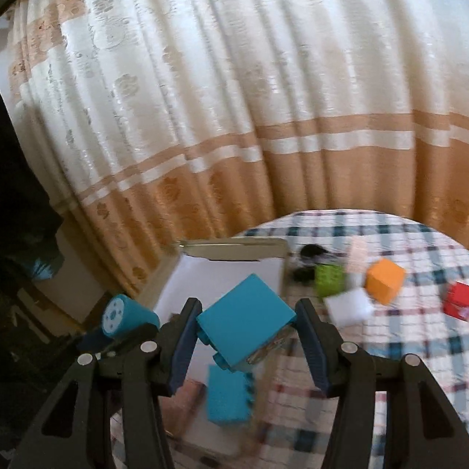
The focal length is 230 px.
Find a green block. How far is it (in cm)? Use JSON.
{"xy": [329, 280], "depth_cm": 25.8}
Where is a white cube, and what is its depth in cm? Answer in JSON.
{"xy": [349, 308], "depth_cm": 23.6}
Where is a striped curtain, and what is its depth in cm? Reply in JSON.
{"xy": [281, 121], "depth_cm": 39.3}
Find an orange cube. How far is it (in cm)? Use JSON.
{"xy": [386, 280], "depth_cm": 22.8}
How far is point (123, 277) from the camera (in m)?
1.062
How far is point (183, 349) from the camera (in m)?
0.082
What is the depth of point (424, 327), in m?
0.194
